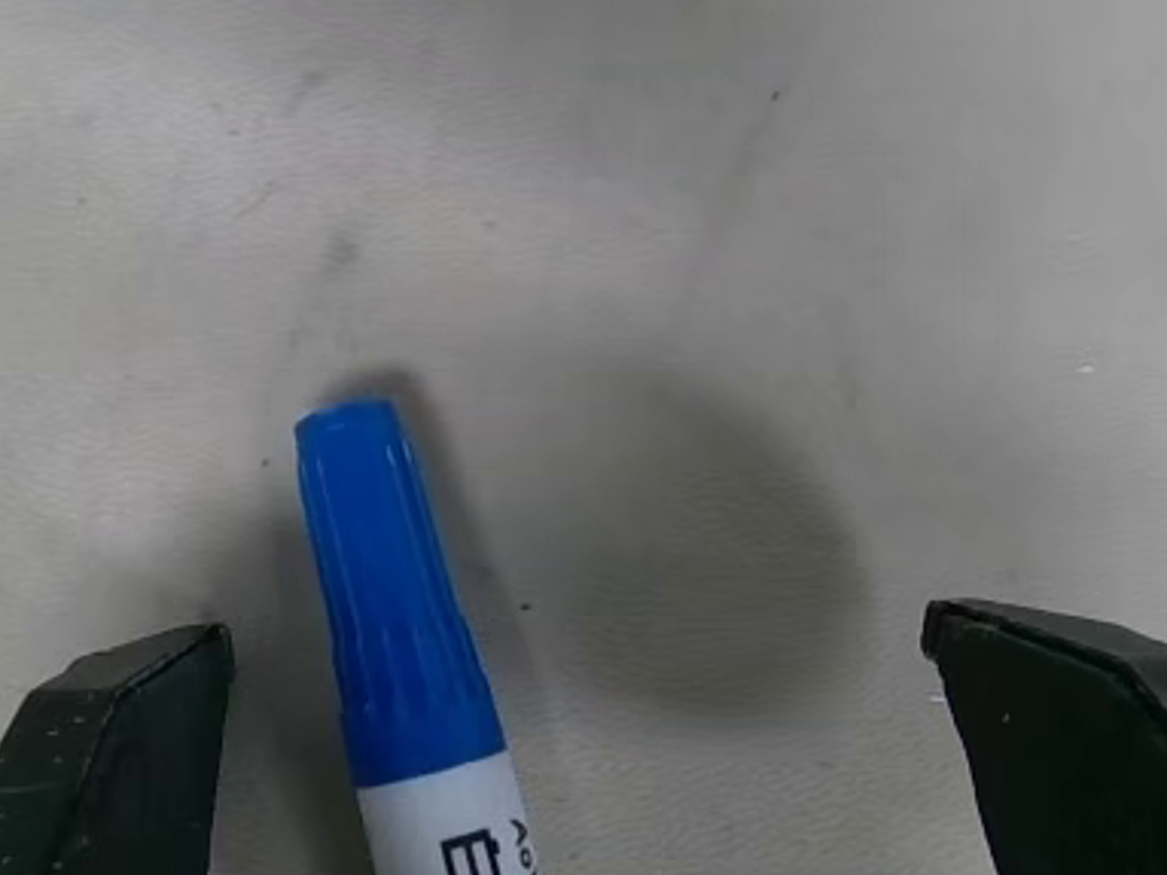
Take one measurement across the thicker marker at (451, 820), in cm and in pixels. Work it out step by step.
True span ≈ 1.3 cm
Endpoints: (371, 841), (518, 803)
Span in the image = √((518 − 371)² + (841 − 803)²) = 152 px
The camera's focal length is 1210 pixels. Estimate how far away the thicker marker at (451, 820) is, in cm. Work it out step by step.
Distance from the camera = focal length × true span / span in the image = 1210 × 1.3 / 152 = 10.3 cm
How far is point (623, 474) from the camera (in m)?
0.12
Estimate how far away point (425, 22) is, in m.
0.12
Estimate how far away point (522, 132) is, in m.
0.12
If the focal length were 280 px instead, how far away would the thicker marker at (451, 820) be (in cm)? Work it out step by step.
Distance from the camera = focal length × true span / span in the image = 280 × 1.3 / 152 = 2.4 cm
